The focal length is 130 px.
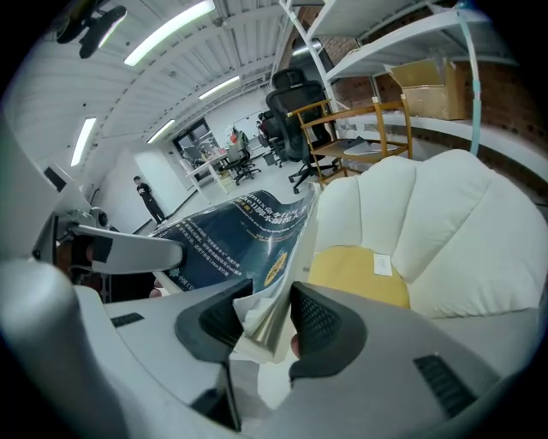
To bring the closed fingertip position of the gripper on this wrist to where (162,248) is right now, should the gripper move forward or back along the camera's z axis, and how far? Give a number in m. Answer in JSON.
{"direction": "back", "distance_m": 0.022}

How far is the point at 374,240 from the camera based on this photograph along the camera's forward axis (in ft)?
1.289

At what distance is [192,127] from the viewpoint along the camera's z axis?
400.9 centimetres

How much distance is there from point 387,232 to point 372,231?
5.4 centimetres

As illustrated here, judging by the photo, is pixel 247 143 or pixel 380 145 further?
pixel 247 143

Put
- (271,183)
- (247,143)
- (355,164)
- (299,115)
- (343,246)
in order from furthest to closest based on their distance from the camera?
(247,143)
(271,183)
(355,164)
(299,115)
(343,246)

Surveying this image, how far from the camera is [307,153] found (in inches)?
42.12

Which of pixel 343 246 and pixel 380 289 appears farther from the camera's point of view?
pixel 343 246

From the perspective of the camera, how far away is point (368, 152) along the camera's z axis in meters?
0.533

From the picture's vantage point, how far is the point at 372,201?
0.387 m

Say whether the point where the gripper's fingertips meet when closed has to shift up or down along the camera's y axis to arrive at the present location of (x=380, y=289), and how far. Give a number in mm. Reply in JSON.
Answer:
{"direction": "down", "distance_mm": 168}

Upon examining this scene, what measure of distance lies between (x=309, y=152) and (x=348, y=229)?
880mm

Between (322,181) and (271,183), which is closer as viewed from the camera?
(322,181)

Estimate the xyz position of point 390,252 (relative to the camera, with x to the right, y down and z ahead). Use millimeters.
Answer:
(412, 121, 347)

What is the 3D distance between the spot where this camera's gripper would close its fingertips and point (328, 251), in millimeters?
434

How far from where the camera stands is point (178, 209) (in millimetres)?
3860

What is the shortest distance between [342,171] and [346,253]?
37.40 inches

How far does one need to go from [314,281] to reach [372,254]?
0.767 ft

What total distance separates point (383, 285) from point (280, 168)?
2488 millimetres

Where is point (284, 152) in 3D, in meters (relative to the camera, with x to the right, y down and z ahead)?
(0.146, -0.720, 1.327)

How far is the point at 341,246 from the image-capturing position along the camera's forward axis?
0.461 m

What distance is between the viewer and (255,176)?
2745 millimetres

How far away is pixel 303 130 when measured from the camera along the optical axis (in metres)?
0.995

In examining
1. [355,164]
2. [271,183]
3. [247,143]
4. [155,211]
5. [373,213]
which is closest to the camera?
[373,213]

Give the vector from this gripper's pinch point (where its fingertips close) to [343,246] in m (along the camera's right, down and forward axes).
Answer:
(0.288, 0.059, 0.351)

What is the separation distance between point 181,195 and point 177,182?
54.3 cm

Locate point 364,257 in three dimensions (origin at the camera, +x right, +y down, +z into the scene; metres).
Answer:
(0.333, 0.143, 0.394)
